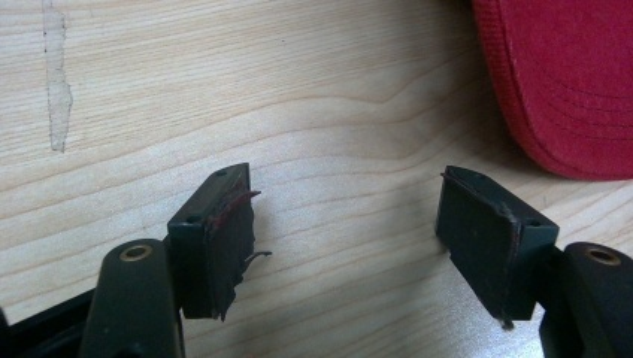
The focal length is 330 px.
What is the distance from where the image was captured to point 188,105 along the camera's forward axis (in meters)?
0.124

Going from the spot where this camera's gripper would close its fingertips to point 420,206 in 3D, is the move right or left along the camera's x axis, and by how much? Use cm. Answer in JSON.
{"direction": "right", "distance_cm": 2.5}

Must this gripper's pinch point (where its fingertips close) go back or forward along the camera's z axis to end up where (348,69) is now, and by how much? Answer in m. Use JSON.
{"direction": "forward", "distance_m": 0.020}

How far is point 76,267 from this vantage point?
10.0 centimetres

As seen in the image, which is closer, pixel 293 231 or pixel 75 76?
pixel 293 231

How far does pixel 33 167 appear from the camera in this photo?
11.3cm

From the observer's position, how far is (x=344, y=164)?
0.377 feet

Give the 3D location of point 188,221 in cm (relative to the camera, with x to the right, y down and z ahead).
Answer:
(-2.6, 0.9, 6.7)

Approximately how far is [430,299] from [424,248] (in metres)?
0.015

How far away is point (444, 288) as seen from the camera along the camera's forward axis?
0.327 ft

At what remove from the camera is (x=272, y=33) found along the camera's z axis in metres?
0.139

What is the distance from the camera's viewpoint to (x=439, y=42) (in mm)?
138

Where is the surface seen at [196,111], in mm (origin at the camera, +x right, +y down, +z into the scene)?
(-46, -26, 123)

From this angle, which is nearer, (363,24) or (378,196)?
(378,196)

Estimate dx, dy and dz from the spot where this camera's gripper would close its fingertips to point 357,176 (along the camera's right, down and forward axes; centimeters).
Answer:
(0.4, -0.3, 0.2)

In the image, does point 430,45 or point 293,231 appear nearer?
point 293,231

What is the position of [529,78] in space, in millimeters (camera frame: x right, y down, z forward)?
(84, -40, 128)

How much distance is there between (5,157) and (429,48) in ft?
0.547

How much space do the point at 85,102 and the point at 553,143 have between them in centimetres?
17.3

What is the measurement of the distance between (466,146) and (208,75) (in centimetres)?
10.3

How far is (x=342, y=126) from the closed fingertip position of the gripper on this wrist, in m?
0.024

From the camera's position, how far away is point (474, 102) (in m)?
0.127

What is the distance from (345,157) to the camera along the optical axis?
116 millimetres

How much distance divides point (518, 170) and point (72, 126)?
165 millimetres

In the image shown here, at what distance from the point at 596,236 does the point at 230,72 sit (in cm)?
14.4
